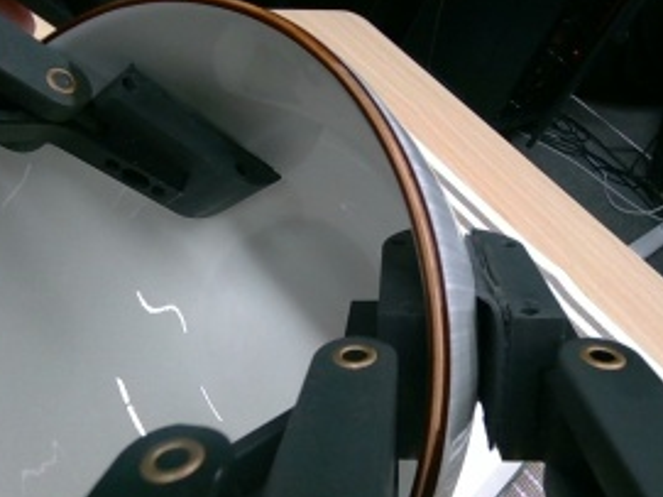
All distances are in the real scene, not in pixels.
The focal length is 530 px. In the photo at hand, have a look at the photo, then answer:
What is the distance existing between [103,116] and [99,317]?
0.240 feet

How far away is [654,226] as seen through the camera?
1.88 meters

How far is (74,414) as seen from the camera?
149 mm

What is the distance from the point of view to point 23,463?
0.14 meters

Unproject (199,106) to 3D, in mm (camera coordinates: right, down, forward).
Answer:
(-26, -28, 109)

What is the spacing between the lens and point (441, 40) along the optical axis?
1.68m

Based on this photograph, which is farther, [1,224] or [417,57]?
[417,57]

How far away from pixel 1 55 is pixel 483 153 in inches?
18.84

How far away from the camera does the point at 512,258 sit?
87 mm

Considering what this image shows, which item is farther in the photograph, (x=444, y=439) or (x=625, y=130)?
(x=625, y=130)

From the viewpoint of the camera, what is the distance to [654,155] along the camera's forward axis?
6.495 ft

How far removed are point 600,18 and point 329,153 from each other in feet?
6.82

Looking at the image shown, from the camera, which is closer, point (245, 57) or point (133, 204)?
point (245, 57)

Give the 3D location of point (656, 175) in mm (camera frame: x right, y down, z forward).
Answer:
(1311, -296, 1981)

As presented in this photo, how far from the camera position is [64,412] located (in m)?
0.15

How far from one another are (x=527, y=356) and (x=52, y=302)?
13.4cm

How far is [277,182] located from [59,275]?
0.07 metres

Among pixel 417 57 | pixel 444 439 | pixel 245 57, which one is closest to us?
pixel 444 439

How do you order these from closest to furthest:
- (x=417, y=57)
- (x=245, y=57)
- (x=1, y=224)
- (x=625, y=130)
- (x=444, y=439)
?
(x=444, y=439) → (x=245, y=57) → (x=1, y=224) → (x=417, y=57) → (x=625, y=130)

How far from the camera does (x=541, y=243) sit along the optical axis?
0.45 meters

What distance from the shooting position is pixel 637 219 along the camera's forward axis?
1.87 metres

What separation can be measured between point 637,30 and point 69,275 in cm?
224.9

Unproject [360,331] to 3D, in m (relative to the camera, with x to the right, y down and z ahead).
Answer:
(0.005, 0.012, 0.081)
